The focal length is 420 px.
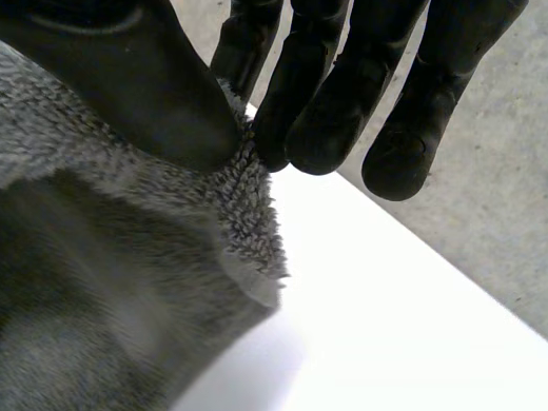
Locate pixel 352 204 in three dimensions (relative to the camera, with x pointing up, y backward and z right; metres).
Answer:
(0.001, -0.542, 0.102)

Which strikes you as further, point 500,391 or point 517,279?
point 517,279

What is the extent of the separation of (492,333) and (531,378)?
0.177ft

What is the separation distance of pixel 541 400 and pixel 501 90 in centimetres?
33.9

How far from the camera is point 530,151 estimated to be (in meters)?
0.49

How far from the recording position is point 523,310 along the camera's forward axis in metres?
0.53

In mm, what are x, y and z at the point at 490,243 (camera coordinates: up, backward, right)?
(-49, -537, 278)

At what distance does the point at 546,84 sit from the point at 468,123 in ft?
0.29

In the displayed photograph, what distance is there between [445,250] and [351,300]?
25.2 centimetres

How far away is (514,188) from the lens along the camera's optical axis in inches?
20.13

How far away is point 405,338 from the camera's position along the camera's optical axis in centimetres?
36.7

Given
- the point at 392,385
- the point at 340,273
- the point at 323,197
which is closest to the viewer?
the point at 392,385

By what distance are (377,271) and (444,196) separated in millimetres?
182

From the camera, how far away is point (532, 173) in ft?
1.64

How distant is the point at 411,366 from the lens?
1.113 feet

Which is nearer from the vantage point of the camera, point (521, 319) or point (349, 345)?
point (349, 345)

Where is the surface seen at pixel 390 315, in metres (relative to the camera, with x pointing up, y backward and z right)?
(-0.102, -0.386, 0.107)

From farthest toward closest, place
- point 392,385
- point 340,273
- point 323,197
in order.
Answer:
point 323,197 > point 340,273 > point 392,385

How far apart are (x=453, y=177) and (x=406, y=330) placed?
0.25 m

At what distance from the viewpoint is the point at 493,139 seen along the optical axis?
1.678 ft

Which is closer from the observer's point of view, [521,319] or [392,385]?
[392,385]

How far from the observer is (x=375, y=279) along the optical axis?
423 mm

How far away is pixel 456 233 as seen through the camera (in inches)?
21.83
